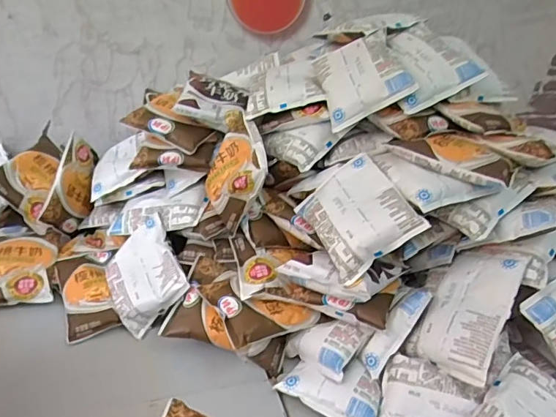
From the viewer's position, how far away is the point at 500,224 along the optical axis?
1.507 feet

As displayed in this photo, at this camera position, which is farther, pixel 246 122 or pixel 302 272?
pixel 246 122

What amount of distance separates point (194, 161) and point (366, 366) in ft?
0.977

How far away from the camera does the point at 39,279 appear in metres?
0.556

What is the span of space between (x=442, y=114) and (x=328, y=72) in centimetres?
13.7

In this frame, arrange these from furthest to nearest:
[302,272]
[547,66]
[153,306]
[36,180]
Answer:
[547,66]
[36,180]
[153,306]
[302,272]

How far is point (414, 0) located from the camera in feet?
2.541

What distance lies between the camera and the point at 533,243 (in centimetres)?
45.0

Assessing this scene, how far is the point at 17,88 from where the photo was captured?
66.5 centimetres

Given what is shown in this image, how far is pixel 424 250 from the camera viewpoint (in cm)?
49.8

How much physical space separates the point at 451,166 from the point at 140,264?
0.350m

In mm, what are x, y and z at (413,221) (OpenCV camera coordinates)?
(121, 11, 423)

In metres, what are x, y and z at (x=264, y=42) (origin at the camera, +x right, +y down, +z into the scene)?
(-0.021, -0.256, 0.734)

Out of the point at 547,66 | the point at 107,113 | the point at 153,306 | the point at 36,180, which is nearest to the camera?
the point at 153,306

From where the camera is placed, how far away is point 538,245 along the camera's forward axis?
0.450 m

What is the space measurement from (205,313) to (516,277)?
11.77 inches

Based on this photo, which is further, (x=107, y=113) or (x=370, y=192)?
(x=107, y=113)

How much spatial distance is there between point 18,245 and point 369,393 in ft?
1.470

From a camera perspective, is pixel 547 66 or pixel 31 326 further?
pixel 547 66

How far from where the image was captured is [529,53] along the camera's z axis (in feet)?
2.882

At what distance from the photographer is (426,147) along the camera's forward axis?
0.476 m

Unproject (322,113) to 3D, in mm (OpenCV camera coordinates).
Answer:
(50, -107, 537)

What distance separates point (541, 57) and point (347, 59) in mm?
557
